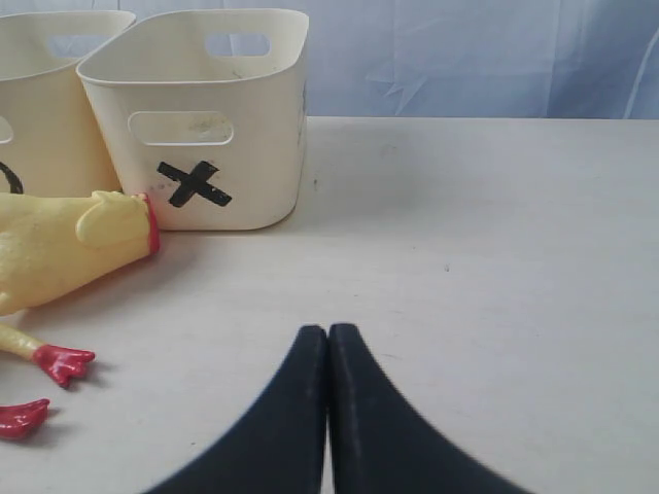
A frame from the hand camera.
Operator: Pixel column 18, row 34 is how far from the camera? Reply in plain English.
Robot: The range from the camera to pixel column 18, row 34 is 58.3 centimetres.
Operator: Find the real distance, not the image one, between pixel column 63, row 202 and pixel column 218, row 372. Reply in plain English.
Robot: The 3D distance between pixel column 63, row 202 and pixel column 218, row 372 comes to 17.3 centimetres.
Operator: pixel column 63, row 202 vs pixel column 149, row 427, which is further away
Reply in plain English.
Robot: Between pixel column 63, row 202 and pixel column 149, row 427, the object deeper in the scene is pixel column 63, row 202.
